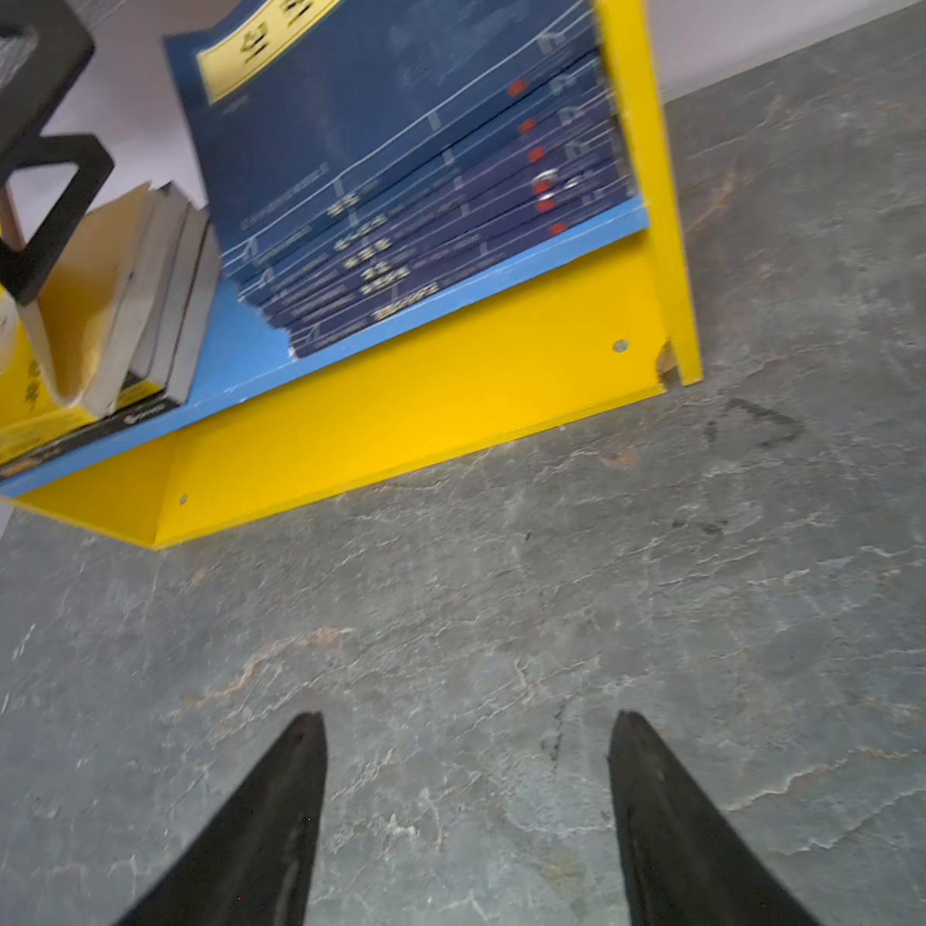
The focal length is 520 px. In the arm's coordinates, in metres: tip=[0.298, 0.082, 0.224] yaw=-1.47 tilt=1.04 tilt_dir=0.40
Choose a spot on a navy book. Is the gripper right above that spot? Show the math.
Navy book: at (450, 272)
Spot straight below the gripper: (653, 757)
Offset right in the picture ≈ -0.037 m
Offset up in the picture ≈ 0.187 m
Picture right, in the arm's axes = (cos(yaw), sin(yaw)) = (cos(-1.47), sin(-1.47)) = (0.101, -0.995)
Picture up, in the arm's axes = (-sin(yaw), cos(yaw)) = (0.995, 0.101)
Move = offset right * picture right + offset up * picture up = -0.037 * (0.101, -0.995) + 0.187 * (0.995, 0.101) = (0.182, 0.056) m
Target = tip + move = (0.298, 0.082) + (0.182, 0.056) = (0.480, 0.138) m
Length of the move = sqrt(0.182^2 + 0.056^2) = 0.190 m
Lined up (within 0.02 m)? 0.190 >= 0.02, so no
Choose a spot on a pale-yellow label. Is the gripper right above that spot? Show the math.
Pale-yellow label: at (244, 52)
Spot straight below the gripper: (653, 757)
Offset right in the picture ≈ -0.102 m
Offset up in the picture ≈ 0.266 m
Picture right, in the arm's axes = (cos(yaw), sin(yaw)) = (cos(-1.47), sin(-1.47)) = (0.101, -0.995)
Picture up, in the arm's axes = (-sin(yaw), cos(yaw)) = (0.995, 0.101)
Move = offset right * picture right + offset up * picture up = -0.102 * (0.101, -0.995) + 0.266 * (0.995, 0.101) = (0.254, 0.128) m
Target = tip + move = (0.298, 0.082) + (0.254, 0.128) = (0.552, 0.210) m
Length of the move = sqrt(0.254^2 + 0.128^2) = 0.284 m
Lined up (within 0.02 m)? 0.284 >= 0.02, so no
